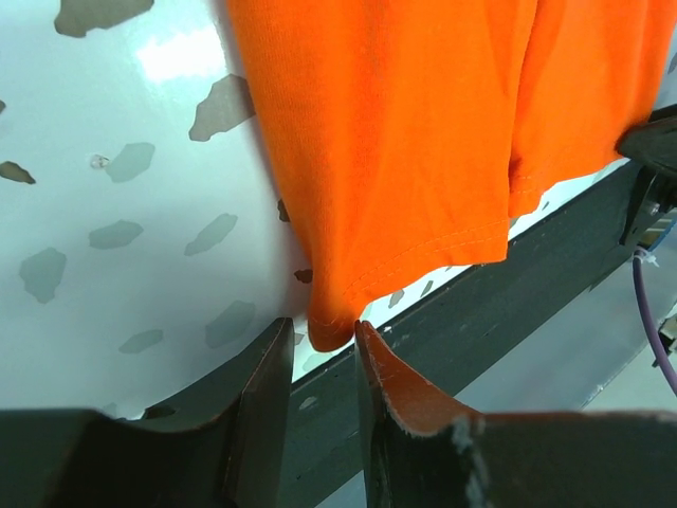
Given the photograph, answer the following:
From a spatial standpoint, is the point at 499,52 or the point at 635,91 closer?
the point at 499,52

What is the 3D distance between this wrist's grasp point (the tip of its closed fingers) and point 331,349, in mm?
12

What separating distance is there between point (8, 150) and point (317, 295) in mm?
88

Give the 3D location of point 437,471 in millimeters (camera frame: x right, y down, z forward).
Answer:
(9, 21, 40)

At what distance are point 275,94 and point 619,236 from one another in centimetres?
32.8

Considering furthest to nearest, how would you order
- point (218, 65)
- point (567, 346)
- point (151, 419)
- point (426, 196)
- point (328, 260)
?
point (567, 346) → point (426, 196) → point (328, 260) → point (218, 65) → point (151, 419)

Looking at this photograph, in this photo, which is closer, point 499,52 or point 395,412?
point 395,412

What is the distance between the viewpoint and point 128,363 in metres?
0.118

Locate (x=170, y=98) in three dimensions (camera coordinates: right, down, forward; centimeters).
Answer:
(-3.8, -3.5, 8.9)

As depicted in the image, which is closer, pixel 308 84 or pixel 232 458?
pixel 232 458

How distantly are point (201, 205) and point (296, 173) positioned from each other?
2.6 centimetres

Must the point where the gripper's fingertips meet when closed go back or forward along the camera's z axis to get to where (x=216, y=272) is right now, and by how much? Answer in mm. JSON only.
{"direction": "back", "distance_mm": 28}

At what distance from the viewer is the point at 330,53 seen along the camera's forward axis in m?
0.098

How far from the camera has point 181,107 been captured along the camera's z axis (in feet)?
0.300

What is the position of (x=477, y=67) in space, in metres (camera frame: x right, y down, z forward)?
(0.043, -0.062, 0.133)

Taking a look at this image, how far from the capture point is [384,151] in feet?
0.410

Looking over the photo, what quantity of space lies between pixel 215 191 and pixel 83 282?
0.126ft

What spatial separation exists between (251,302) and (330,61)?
76 millimetres

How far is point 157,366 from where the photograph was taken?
4.90 inches

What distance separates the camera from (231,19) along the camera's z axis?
0.088 meters

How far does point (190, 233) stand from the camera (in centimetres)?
10.9

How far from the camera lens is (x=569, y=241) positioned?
0.271m

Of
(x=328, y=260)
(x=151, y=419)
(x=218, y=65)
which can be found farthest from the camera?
(x=328, y=260)

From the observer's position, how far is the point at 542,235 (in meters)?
0.242

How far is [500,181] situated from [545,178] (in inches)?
1.71

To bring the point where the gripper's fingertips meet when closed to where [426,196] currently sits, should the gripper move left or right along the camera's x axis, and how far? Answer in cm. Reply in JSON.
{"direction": "right", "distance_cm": 3.8}

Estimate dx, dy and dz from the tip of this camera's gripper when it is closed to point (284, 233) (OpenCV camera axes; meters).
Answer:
(-0.011, -0.032, -0.021)
